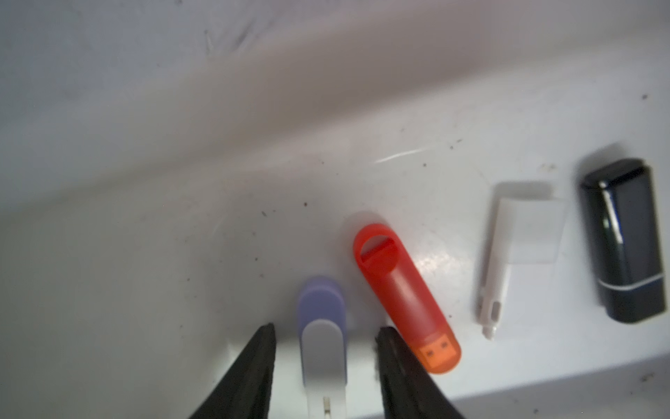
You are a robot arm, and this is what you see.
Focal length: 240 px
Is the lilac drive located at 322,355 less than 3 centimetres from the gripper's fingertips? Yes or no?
yes
